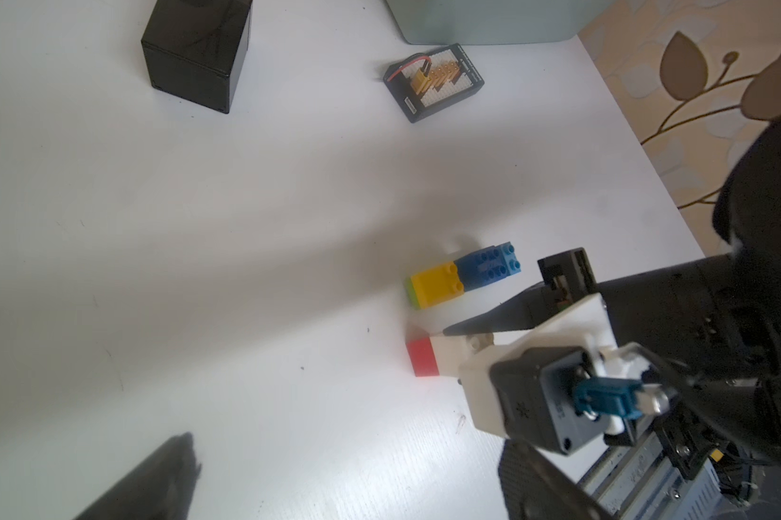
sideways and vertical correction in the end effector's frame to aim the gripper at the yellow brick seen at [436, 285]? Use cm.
To center the yellow brick seen at [436, 285] on the tool axis, the gripper moves 8.3 cm right and 5.6 cm down.
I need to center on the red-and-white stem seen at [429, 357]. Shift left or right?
Confirmed: right.
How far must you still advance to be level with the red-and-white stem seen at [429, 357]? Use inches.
That'd be 6.4 in.
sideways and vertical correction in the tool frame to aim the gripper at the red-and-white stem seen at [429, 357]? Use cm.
Move the gripper 7.4 cm right and 10.7 cm down.
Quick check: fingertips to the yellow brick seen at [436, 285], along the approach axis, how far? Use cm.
Roughly 19.8 cm.
